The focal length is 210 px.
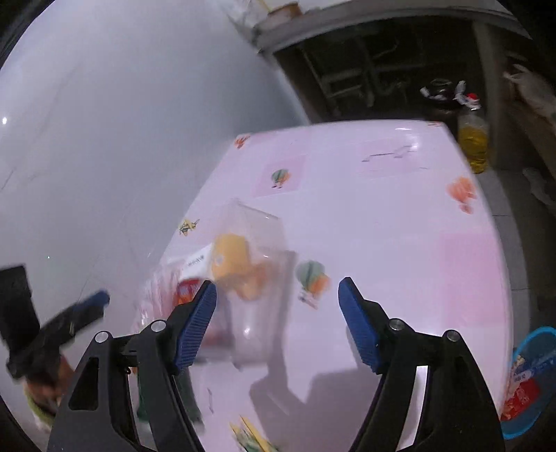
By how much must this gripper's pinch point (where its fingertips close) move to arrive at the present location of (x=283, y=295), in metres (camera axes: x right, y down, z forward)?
(0.007, 0.041, 0.114)

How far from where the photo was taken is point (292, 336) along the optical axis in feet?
0.680

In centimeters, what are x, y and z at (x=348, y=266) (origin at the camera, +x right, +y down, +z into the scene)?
(7.9, 4.1, 22.6)

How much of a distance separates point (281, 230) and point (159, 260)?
0.316 meters

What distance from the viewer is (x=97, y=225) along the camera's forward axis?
1.056 feet

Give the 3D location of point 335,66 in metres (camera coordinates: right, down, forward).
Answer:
(0.386, -1.073, 1.072)

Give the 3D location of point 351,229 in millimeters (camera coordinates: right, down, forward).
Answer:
(92, 0, 251)

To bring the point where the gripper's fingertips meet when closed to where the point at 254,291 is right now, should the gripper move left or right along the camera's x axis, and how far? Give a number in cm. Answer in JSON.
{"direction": "left", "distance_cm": 3.1}

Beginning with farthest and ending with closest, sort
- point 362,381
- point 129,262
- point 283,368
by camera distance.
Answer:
point 129,262, point 283,368, point 362,381

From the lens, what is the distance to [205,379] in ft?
0.698

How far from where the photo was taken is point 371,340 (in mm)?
69

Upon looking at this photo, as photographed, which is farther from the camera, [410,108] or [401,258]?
[410,108]

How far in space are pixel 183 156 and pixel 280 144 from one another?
256mm

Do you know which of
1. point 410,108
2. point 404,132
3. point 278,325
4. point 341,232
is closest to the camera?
point 278,325

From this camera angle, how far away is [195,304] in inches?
3.56

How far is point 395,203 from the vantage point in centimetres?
23.8

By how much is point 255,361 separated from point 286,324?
5.7 cm

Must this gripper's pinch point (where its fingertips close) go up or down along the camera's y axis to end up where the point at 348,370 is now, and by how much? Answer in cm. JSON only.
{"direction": "down", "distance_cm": 9.4}

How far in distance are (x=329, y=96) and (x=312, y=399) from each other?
1608mm

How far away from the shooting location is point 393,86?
3.042ft

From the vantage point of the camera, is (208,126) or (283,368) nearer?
(283,368)

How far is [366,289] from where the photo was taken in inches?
7.86

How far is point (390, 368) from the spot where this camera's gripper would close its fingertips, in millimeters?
86

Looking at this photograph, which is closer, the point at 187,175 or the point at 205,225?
the point at 205,225

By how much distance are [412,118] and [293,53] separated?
0.825m

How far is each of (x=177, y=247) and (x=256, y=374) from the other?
0.333 metres

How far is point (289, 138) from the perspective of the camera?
0.472m
